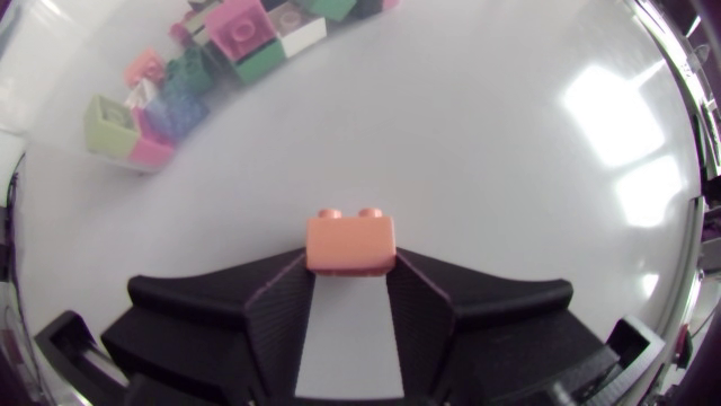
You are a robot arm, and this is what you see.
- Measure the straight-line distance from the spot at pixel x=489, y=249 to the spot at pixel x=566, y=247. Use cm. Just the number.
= 6.2
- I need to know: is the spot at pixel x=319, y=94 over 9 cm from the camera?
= yes
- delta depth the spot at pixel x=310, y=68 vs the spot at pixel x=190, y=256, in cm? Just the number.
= 2.5
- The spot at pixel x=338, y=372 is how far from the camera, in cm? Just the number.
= 10.8
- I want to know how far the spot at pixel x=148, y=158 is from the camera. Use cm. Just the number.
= 12.6
